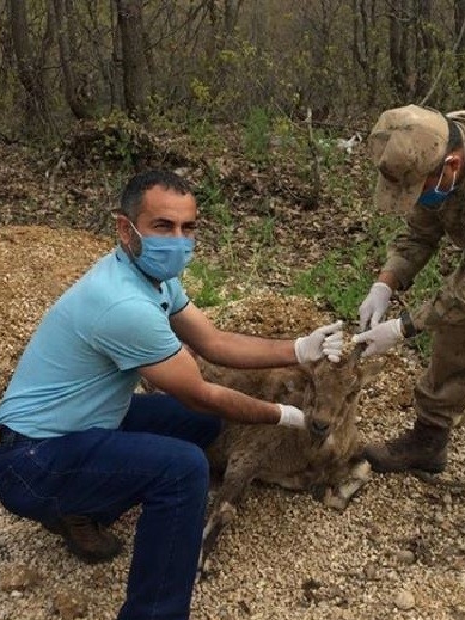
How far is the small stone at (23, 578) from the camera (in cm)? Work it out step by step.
Edges: (1, 580), (41, 577)
Physical span ≈ 16.4 cm
Apparent span = √((41 − 1)² + (580 − 577)²) = 40 px
Focal length ≈ 900 px
Depth = focal length × physical span ÷ apparent span = 900 × 16.4 ÷ 40 = 369.0 cm
